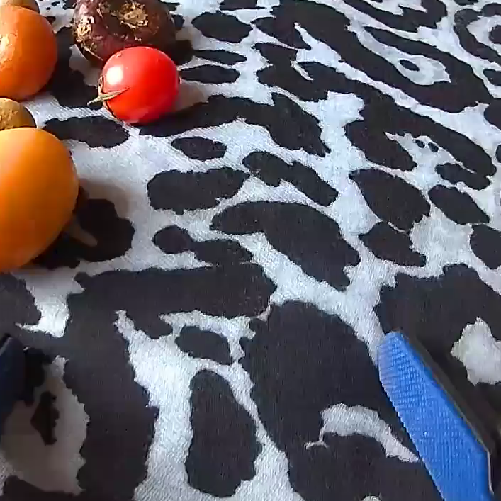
To centre the orange at pixel (x=6, y=195) in a zoomed-in view, which direction should the view window pan, left or right?
left
Would shifting the cherry tomato at pixel (x=139, y=81) a little to the left in the picture bring it closer to the orange at pixel (x=6, y=195) there?
yes
